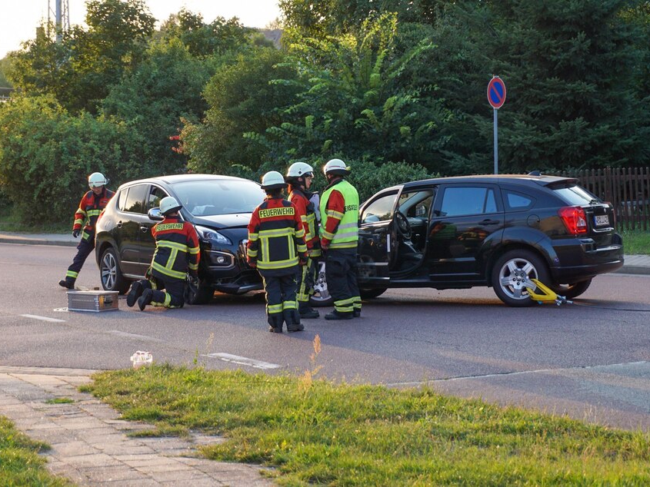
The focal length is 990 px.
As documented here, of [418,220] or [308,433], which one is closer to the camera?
[308,433]

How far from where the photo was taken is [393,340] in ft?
32.3

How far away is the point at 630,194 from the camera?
21.2 m

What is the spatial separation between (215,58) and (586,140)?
67.4 ft

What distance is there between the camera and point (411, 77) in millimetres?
27225

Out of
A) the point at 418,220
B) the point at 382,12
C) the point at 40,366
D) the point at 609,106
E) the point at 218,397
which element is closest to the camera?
the point at 218,397

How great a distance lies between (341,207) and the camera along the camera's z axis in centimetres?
1137

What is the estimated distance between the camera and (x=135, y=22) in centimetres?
4297

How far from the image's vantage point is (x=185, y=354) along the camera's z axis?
30.6ft

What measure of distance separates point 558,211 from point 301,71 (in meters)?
15.8

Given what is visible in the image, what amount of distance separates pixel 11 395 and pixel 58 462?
208 cm

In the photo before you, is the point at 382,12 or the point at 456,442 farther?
the point at 382,12

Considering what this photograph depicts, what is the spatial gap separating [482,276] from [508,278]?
32cm

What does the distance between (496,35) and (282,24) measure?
2338 cm

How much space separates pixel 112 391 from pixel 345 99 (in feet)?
63.6

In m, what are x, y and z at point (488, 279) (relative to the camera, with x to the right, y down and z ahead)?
(1.99, 0.44, 12.00)

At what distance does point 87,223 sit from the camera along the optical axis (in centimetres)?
1629

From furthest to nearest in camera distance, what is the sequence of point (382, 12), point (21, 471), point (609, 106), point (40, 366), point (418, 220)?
1. point (382, 12)
2. point (609, 106)
3. point (418, 220)
4. point (40, 366)
5. point (21, 471)

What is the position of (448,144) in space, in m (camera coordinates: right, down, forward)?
(3.27, -2.65, 26.14)

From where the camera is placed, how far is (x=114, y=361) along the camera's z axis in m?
9.01

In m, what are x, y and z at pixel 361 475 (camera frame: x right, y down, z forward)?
(0.17, 1.11, 4.70)

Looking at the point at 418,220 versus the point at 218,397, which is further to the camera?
the point at 418,220

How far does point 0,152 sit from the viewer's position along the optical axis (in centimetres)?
3369
